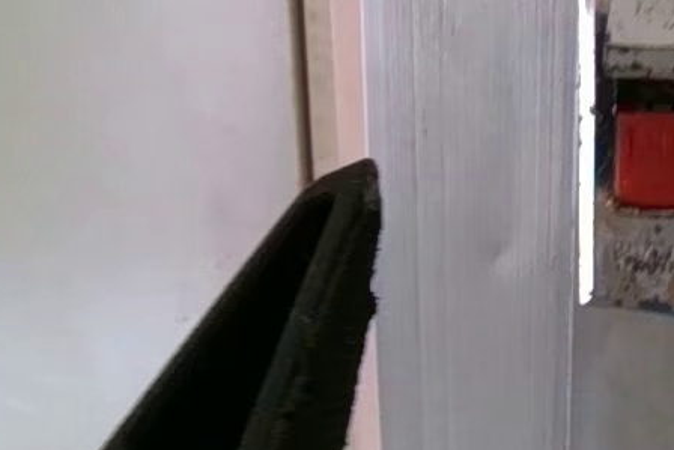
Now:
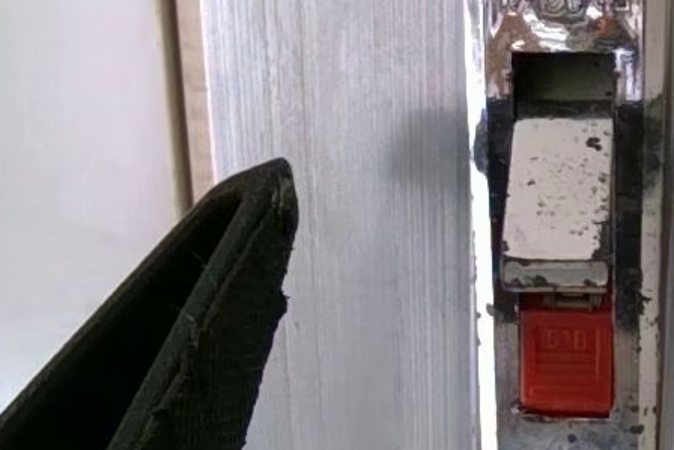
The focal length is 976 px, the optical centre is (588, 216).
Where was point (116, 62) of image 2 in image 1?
out of view
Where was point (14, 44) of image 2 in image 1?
out of view
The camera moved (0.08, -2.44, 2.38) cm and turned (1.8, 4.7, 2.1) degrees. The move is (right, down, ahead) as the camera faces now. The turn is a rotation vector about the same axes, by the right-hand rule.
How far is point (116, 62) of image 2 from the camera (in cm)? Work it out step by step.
Same point in image 1: out of view, so can't triangulate
Depth by eye ≈ 36.1 cm
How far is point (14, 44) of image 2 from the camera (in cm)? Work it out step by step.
Same point in image 1: out of view, so can't triangulate
Depth by eye ≈ 36.4 cm
